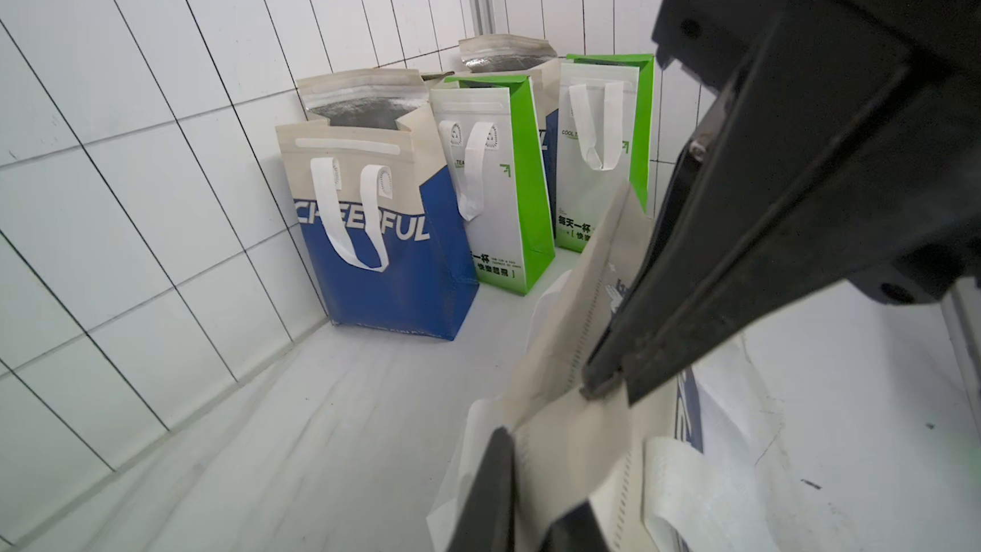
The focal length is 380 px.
In the direction the gripper is pointing, how far off is the spare blue bag at [371, 248]? I need it in millimeters.
=> 329 millimetres.
which way to nudge the arm for the spare blue bag at [371, 248], left or right
=> Left.
